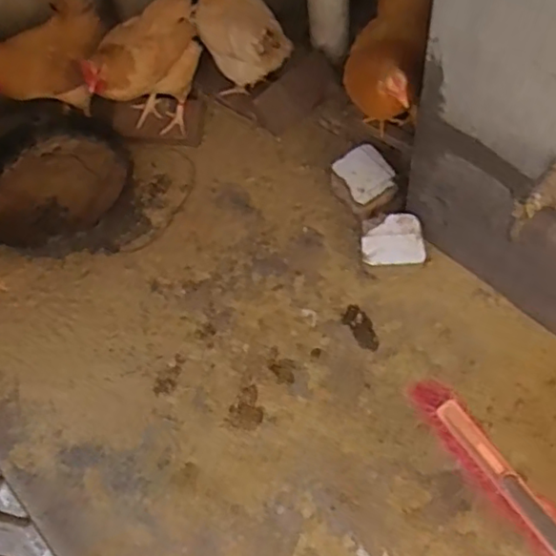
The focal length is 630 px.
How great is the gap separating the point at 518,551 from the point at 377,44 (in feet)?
3.18

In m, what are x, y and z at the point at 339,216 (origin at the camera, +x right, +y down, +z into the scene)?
(0.150, -0.152, 1.542)

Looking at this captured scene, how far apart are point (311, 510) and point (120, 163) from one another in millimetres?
998

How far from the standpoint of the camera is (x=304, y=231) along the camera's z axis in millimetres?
1526

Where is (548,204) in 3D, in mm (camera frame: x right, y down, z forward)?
(409, -111, 945)

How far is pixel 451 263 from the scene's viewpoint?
1.42 m

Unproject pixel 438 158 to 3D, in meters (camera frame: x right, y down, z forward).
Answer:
(0.307, -0.229, 1.201)

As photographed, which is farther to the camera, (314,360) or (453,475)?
(314,360)

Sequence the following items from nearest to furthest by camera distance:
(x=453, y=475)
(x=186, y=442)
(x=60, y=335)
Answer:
(x=453, y=475) < (x=186, y=442) < (x=60, y=335)

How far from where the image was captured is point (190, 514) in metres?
1.25

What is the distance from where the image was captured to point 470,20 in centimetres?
91.9

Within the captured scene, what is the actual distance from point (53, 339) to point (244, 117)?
0.76 meters

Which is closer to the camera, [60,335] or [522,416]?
[522,416]

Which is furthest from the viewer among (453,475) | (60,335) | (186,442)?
(60,335)

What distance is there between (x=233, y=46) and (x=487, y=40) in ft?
2.44

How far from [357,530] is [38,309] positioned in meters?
0.88

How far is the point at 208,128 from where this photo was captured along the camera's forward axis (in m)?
1.71

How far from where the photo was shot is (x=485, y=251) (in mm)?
1358

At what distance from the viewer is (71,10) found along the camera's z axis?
1485 mm

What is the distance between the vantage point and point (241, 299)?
4.804ft

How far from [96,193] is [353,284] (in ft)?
2.38

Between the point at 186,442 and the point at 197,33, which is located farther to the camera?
the point at 197,33

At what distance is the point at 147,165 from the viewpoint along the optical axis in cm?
166.8
